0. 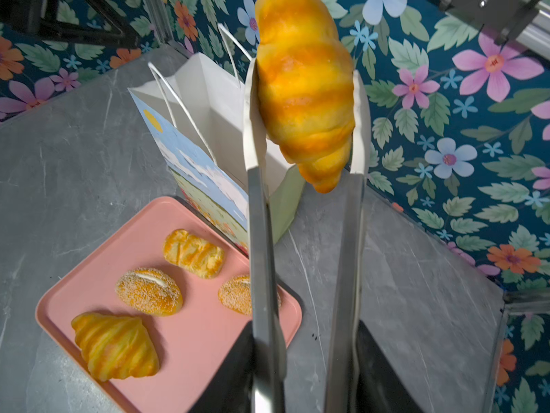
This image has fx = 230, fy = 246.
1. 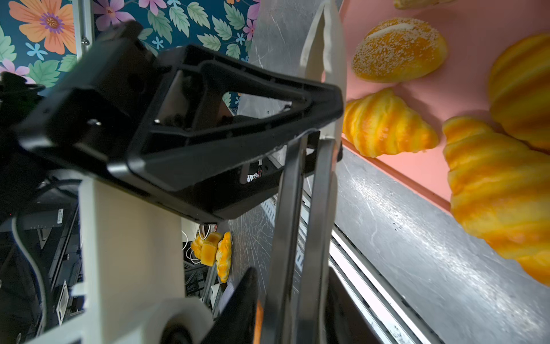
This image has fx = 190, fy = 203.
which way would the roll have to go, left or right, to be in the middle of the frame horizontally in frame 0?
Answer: right
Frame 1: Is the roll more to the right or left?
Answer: right
